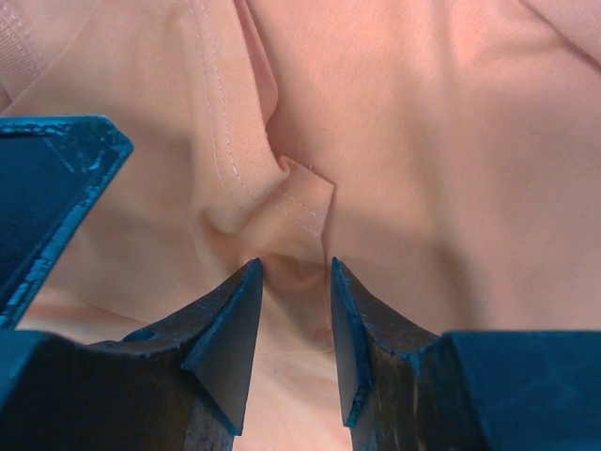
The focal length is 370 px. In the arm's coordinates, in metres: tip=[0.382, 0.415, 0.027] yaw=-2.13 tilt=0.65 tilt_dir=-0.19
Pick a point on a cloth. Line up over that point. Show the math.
Cloth: pixel (411, 140)
Going straight down, the gripper lands at: (298, 264)
Error right in the image ≈ 0.042 m
Error up in the image ≈ 0.051 m
Image right, in the arm's axes = (cos(yaw), sin(yaw)) = (cos(-2.13), sin(-2.13)) = (-0.531, -0.848)
Image up, in the arm's axes = (-sin(yaw), cos(yaw)) = (0.848, -0.531)
Move = error right * image right + error up * image up = 0.042 * (-0.531, -0.848) + 0.051 * (0.848, -0.531) = (0.021, -0.063) m
Goal = tip + move = (0.382, 0.415) + (0.021, -0.063) = (0.403, 0.352) m
Length of the move = sqrt(0.021^2 + (-0.063)^2) = 0.066 m
Lined up before moving (within 0.02 m)? 0.066 >= 0.02, so no
